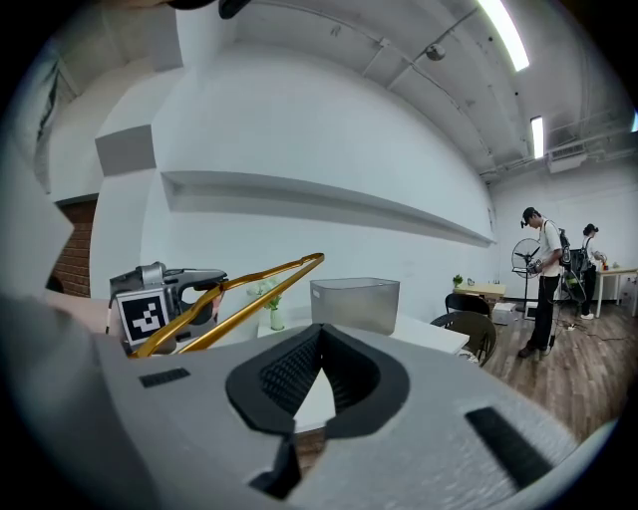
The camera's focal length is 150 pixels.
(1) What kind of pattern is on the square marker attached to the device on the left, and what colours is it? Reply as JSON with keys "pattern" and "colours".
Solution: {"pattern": "blocky pixel-like squares", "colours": ["black", "white"]}
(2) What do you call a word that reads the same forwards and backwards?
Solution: A word that reads the same in both directions is called a palindrome.
(3) Report the depth value at the spot at (443, 236). Use a full sentence.
Solution: In camera coordinates, the spot at (443, 236) has a depth of 57.7 inches.
(4) How far away from the viewer does the container at (356, 303) sit? Use a full sentence.
Solution: The camera is separated from the container at (356, 303) by 20.1 inches.
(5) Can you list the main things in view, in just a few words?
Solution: Grippers, golden tongs-like object, grey bin, tables, chairs, fan, two people
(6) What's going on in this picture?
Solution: A wide-angle view from a gripper shows a white-walled room with a golden tongs-like object and an open grey bin nearby, while two people in caps stand near tables in the background.
(7) quick q: the spot at (370, 319) under 13 inches from the cam?
Solution: Nope.
